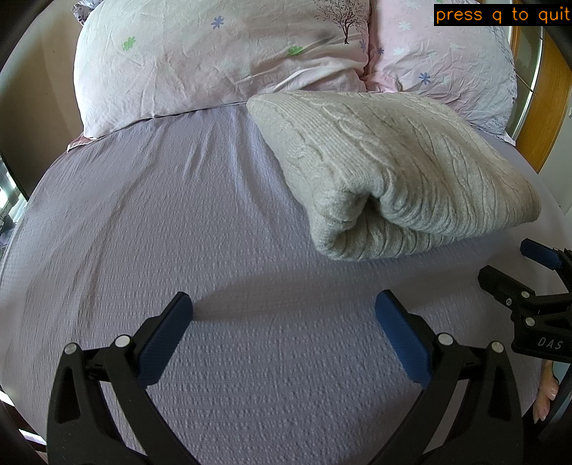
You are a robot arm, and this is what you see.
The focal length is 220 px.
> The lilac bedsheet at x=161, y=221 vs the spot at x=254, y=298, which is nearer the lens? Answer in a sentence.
The nearer to the camera, of the lilac bedsheet at x=161, y=221 and the spot at x=254, y=298, is the spot at x=254, y=298.
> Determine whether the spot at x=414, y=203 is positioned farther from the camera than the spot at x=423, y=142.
No.
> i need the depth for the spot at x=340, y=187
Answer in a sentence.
The spot at x=340, y=187 sits 9 cm from the camera.
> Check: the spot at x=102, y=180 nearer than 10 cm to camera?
No.
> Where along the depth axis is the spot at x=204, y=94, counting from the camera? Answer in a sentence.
Measured from the camera, the spot at x=204, y=94 is 26 cm away.
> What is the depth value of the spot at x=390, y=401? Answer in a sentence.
The spot at x=390, y=401 has a depth from the camera of 8 cm.
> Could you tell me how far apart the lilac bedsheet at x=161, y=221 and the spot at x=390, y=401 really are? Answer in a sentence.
The 3D distance between the lilac bedsheet at x=161, y=221 and the spot at x=390, y=401 comes to 19 cm.
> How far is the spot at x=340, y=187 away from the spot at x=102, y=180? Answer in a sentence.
Measured in 3D, the distance from the spot at x=340, y=187 to the spot at x=102, y=180 is 27 cm.
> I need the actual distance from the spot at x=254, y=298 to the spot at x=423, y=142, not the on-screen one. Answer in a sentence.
The Euclidean distance from the spot at x=254, y=298 to the spot at x=423, y=142 measures 15 cm.
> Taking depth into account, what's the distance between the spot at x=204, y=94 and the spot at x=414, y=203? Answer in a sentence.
In the real scene, the spot at x=204, y=94 and the spot at x=414, y=203 are separated by 31 cm, point to point.
